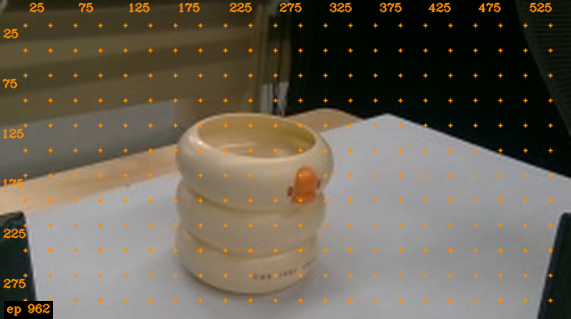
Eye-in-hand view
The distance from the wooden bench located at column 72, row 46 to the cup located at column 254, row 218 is 1426 millimeters.
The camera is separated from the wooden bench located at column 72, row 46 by 1544 millimeters.
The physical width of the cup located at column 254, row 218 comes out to 99 millimeters.
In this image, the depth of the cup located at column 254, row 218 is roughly 316 millimeters.
